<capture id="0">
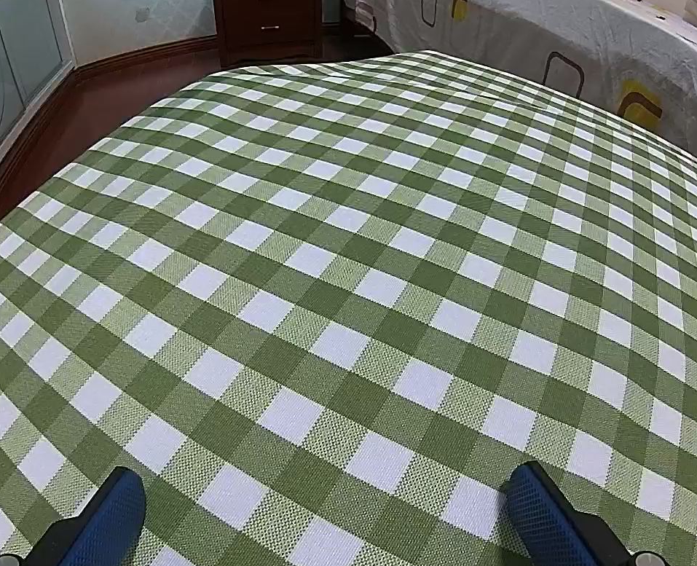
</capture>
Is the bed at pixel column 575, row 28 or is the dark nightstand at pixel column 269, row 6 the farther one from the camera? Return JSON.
{"value": "dark nightstand"}
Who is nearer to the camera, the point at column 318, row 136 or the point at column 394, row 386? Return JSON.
{"value": "point at column 394, row 386"}
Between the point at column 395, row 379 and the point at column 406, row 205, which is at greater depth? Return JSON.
{"value": "point at column 406, row 205"}
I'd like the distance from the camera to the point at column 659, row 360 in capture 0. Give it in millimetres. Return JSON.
{"value_mm": 140}
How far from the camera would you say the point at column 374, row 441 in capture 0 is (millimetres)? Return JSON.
{"value_mm": 117}
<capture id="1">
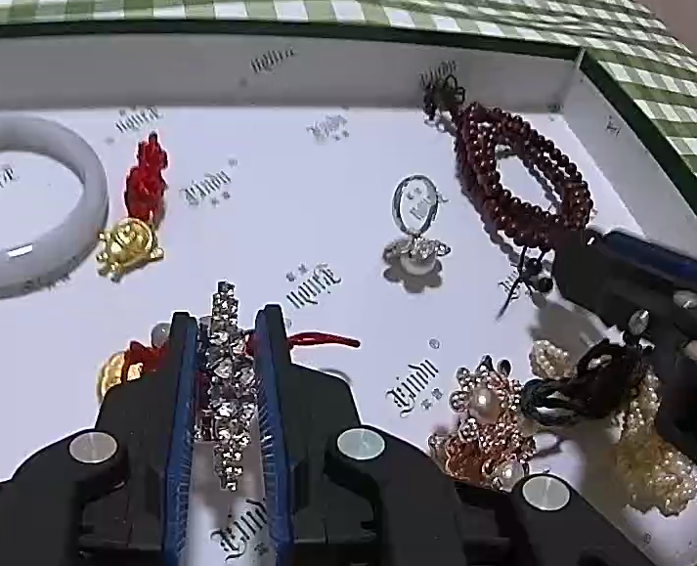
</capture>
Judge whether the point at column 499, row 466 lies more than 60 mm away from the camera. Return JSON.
{"value": true}
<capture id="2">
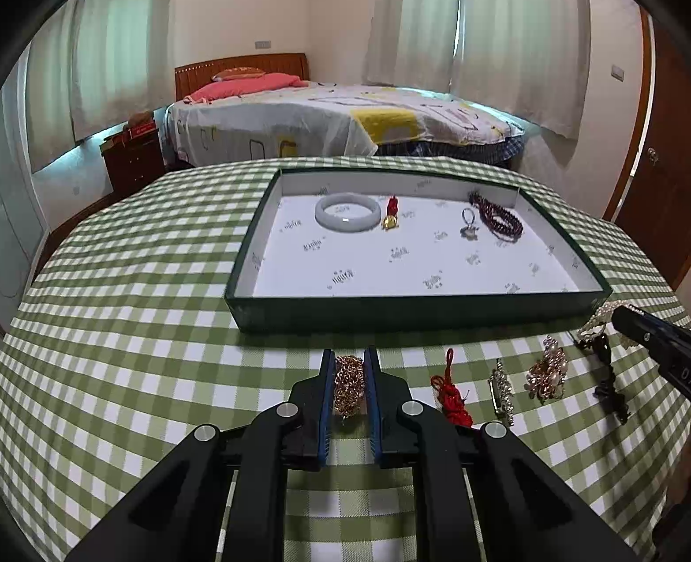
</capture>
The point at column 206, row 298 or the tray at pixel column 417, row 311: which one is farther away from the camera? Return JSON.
{"value": "point at column 206, row 298"}
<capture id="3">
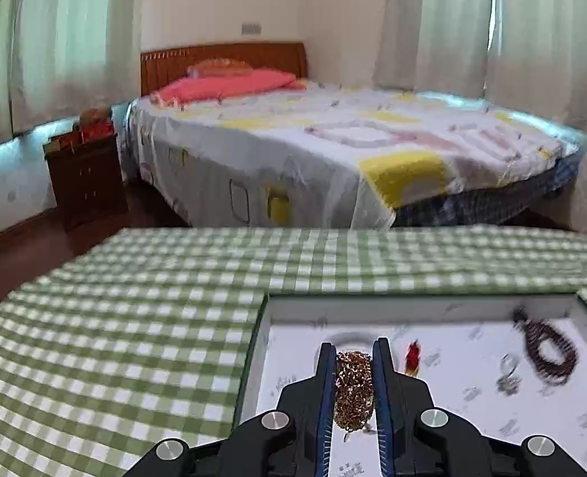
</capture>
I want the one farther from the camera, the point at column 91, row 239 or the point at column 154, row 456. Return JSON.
{"value": "point at column 91, row 239"}
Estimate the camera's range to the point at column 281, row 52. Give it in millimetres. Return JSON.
{"value_mm": 2577}
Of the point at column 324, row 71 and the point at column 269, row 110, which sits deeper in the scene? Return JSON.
{"value": "point at column 324, row 71"}
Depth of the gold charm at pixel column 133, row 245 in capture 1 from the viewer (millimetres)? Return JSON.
{"value_mm": 163}
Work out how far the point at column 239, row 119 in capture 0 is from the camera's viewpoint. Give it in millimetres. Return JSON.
{"value_mm": 250}
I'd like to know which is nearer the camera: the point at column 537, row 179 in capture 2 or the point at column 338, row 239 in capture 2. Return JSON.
{"value": "point at column 338, row 239 in capture 2"}
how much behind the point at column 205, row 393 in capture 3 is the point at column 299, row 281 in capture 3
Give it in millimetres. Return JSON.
{"value_mm": 133}
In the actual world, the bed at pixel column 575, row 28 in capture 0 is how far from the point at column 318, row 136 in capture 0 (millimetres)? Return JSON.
{"value_mm": 628}
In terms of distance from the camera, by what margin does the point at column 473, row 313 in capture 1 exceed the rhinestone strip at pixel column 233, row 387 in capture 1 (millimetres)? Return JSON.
{"value_mm": 64}
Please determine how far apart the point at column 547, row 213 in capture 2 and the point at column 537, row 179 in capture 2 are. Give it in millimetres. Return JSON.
{"value_mm": 1592}
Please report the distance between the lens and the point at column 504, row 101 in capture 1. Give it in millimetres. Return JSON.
{"value_mm": 262}
